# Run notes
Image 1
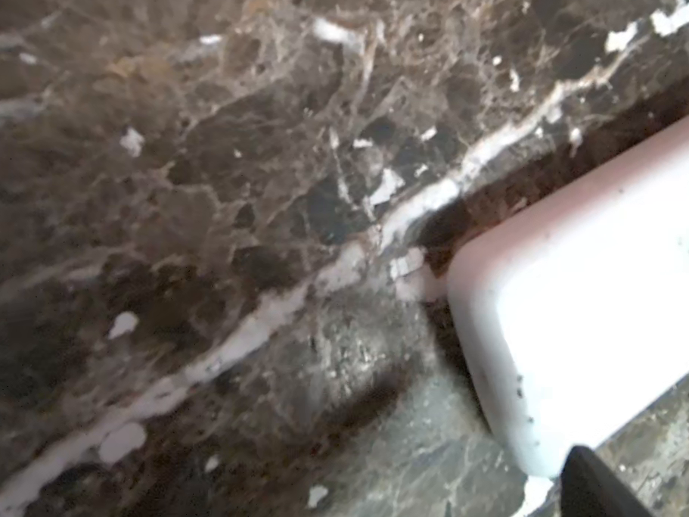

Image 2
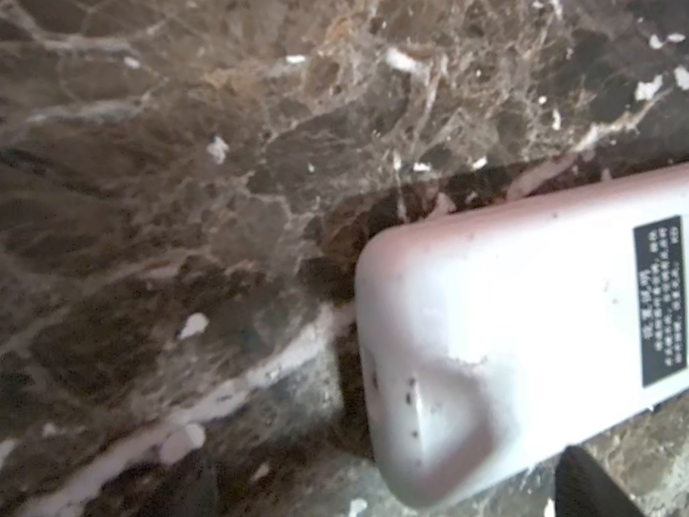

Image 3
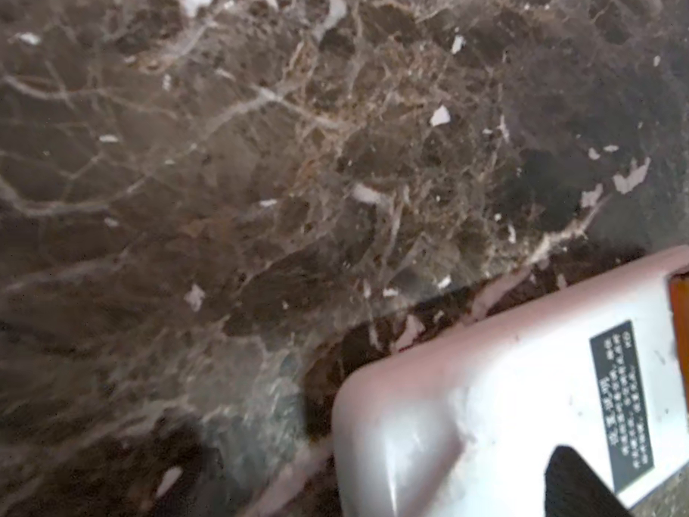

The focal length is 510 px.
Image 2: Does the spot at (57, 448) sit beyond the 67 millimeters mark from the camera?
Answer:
Yes
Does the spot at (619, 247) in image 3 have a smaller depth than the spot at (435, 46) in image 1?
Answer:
No
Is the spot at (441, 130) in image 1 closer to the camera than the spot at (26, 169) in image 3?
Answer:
No
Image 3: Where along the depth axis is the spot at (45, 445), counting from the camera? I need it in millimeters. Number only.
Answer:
94
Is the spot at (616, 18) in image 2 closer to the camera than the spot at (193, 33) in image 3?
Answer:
No
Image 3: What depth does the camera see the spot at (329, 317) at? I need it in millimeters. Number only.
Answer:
117
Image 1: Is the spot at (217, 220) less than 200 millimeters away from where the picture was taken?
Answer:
Yes
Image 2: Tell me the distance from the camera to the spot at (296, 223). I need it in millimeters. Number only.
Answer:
104
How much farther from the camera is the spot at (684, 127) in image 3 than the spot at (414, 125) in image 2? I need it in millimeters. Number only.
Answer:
65
